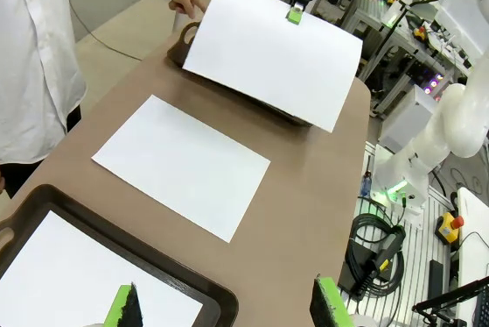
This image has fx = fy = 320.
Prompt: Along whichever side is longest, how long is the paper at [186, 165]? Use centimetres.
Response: 29.3 cm or so.

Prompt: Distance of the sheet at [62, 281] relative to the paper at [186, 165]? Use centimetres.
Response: Somewhere around 31.0 cm.

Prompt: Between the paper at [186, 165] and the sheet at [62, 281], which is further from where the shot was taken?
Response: The paper is the farther one.

